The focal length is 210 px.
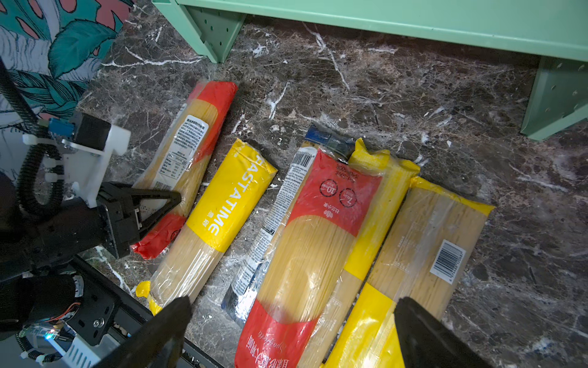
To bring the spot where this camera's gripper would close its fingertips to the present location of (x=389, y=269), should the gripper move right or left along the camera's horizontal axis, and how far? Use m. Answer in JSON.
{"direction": "right", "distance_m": 0.116}

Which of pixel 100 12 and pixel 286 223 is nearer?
pixel 286 223

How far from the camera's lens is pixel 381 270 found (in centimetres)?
24.7

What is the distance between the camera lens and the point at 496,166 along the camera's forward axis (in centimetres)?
26.3

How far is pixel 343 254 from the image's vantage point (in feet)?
0.771

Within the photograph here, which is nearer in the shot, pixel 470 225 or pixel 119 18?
pixel 470 225

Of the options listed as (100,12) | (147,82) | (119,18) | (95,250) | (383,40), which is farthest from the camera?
(119,18)

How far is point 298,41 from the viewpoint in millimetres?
376

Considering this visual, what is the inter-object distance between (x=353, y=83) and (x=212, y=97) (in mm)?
227

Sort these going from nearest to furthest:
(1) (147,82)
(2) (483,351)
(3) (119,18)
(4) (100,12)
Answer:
(2) (483,351) < (1) (147,82) < (4) (100,12) < (3) (119,18)

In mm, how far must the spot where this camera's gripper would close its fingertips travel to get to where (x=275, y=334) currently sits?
147

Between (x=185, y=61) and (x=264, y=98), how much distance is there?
211 millimetres

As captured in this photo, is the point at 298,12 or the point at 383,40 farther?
the point at 383,40

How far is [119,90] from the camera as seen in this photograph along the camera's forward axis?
46.0cm

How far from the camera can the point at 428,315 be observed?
0.254ft

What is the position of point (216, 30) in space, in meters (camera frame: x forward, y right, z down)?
(0.366, -0.134, -0.265)

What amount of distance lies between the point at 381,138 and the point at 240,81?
27.0 centimetres

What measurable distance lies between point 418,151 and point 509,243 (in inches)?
5.61

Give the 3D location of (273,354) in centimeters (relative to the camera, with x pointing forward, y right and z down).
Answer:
(20.7, -1.8, 15.5)

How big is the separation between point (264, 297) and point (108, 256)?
32.6 cm

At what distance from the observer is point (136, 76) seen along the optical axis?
457mm

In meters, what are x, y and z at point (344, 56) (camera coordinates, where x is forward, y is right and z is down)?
(0.347, 0.090, -0.211)

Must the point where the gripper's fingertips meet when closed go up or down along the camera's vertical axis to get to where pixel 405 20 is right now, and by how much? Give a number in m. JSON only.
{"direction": "up", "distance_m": 0.201}

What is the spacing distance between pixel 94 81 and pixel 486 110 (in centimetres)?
77.1

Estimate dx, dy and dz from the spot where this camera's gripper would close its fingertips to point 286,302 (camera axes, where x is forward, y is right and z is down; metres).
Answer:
(0.127, -0.004, 0.062)

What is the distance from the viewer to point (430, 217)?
0.243 m

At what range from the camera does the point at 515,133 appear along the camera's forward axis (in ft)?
0.873
